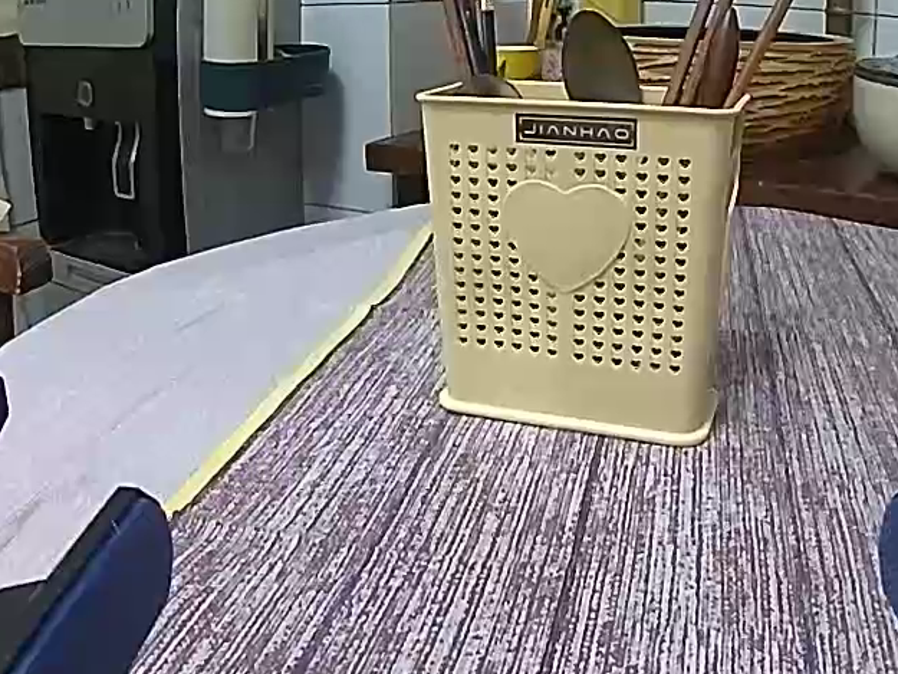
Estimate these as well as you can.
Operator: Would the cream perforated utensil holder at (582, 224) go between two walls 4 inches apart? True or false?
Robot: False
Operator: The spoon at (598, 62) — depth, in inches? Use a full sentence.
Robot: The camera is separated from the spoon at (598, 62) by 16.5 inches.
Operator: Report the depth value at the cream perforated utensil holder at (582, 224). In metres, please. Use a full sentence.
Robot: The cream perforated utensil holder at (582, 224) is at a depth of 0.380 metres.
